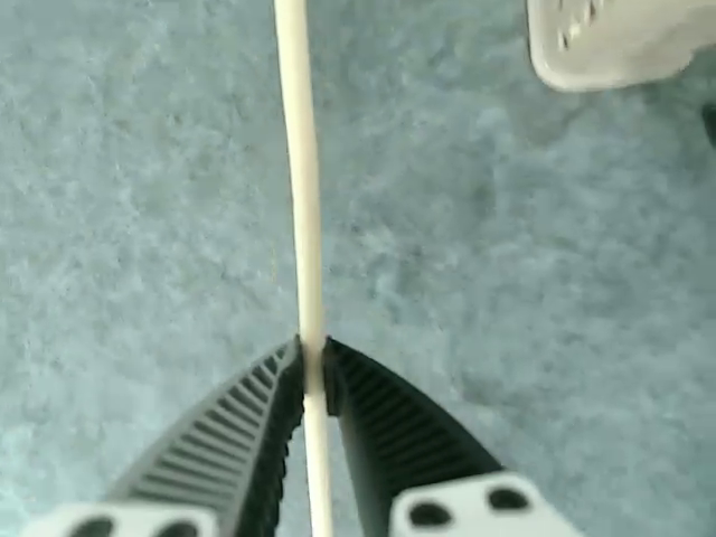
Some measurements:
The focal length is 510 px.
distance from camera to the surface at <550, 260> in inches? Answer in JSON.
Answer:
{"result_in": 8.8}
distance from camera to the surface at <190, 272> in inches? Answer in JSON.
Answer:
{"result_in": 9.8}
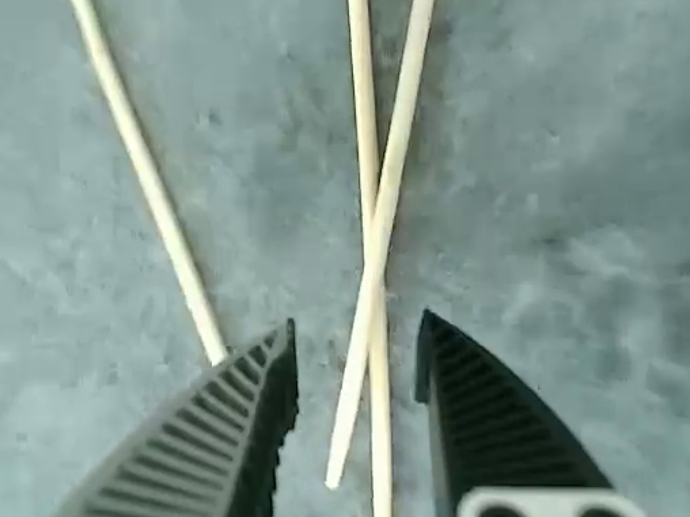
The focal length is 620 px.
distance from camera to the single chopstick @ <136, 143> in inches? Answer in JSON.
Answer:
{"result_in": 6.9}
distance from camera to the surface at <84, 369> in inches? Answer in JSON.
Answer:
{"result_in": 7.9}
